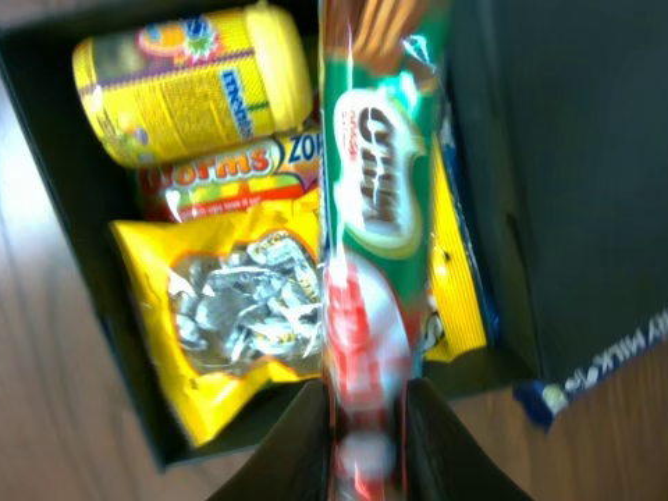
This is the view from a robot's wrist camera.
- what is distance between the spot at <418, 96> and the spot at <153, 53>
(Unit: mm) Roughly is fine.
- 149mm
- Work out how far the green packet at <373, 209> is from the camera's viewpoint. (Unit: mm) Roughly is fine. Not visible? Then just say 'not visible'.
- 78mm
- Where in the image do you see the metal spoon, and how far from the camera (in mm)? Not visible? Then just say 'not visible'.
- not visible
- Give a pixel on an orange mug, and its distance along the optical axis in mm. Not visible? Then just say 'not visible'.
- not visible
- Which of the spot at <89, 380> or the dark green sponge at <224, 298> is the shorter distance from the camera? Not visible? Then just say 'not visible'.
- not visible
